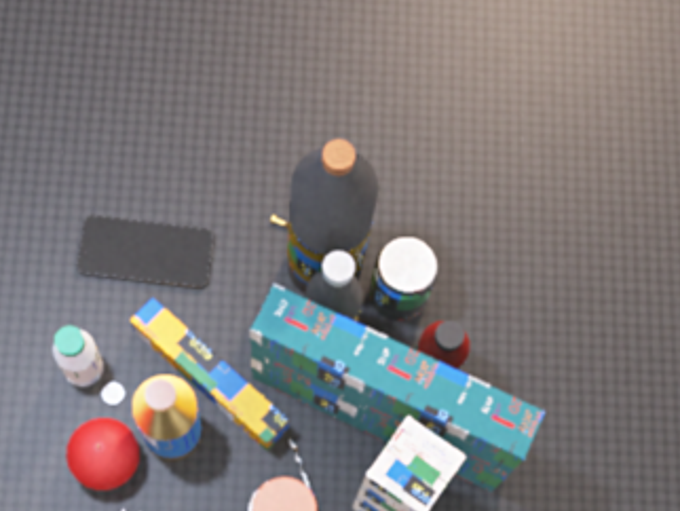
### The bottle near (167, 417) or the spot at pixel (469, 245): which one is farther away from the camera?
The spot at pixel (469, 245).

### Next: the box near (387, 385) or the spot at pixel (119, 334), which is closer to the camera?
The box near (387, 385).

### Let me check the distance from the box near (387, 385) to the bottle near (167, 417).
0.22 m.

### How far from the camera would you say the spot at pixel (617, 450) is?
1.48 m.

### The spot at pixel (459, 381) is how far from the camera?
1.30 m.

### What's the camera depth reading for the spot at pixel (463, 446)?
1.34 m.

